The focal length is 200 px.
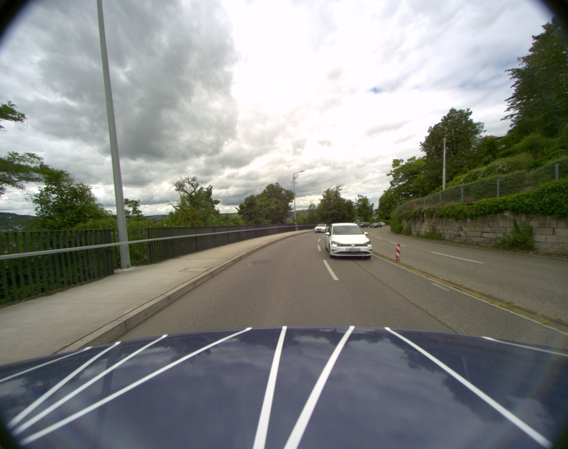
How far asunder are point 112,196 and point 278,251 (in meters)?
8.08

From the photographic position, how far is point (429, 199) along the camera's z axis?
730 inches

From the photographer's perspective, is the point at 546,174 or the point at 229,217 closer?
the point at 546,174

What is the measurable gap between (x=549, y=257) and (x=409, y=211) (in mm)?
15264

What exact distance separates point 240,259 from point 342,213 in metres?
49.3

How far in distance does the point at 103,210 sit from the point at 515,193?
1917 cm

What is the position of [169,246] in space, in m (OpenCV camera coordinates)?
(-4.73, 0.79, 8.18)

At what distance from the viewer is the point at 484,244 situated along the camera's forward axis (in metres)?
11.3

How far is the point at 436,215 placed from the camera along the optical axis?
52.7 feet

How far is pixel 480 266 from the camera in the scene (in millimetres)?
7474

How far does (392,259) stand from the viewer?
9.04 m

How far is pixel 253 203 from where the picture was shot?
26.9 meters

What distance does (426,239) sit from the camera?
56.0ft

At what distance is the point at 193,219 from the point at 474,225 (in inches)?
732

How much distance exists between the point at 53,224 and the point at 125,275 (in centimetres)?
410

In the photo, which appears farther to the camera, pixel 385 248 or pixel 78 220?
pixel 385 248

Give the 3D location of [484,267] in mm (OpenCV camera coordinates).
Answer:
(7416, 1501, 7409)

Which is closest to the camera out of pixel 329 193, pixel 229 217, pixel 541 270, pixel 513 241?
pixel 541 270

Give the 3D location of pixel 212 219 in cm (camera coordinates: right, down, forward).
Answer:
(-571, -55, 1570)

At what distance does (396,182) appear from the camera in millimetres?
39080

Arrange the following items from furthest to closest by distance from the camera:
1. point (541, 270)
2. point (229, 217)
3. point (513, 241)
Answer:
point (229, 217) > point (513, 241) > point (541, 270)

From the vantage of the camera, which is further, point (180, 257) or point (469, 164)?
point (469, 164)

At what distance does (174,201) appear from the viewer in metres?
15.4
